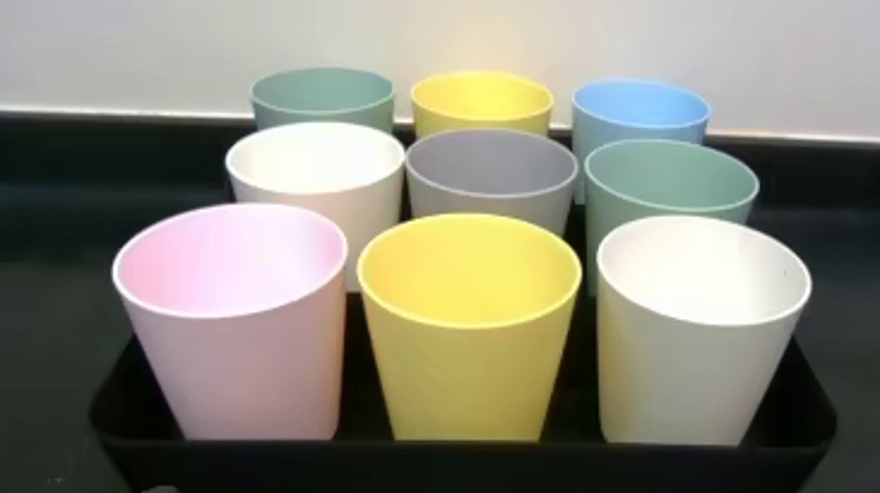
Q: If you had to point to where the pink cup at <227, 275> isn't, would you point left or right of centre?
A: Right
Q: Does nudging the pink cup at <227, 275> on its left side, as the camera sees it, move it closer or farther, relative to the white cup at <703, 282>?
A: Closer
